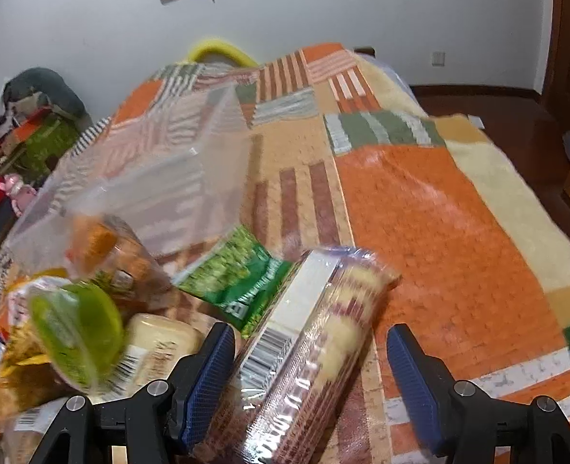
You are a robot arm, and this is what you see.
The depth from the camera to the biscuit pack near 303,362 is 9.1 cm.
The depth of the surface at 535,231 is 14.9 cm.
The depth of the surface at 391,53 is 138.4 cm.
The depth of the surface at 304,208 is 20.8 cm.
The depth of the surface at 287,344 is 9.8 cm.
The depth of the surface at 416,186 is 19.0 cm.
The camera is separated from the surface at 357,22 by 125.7 cm.
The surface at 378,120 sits 25.4 cm from the camera.
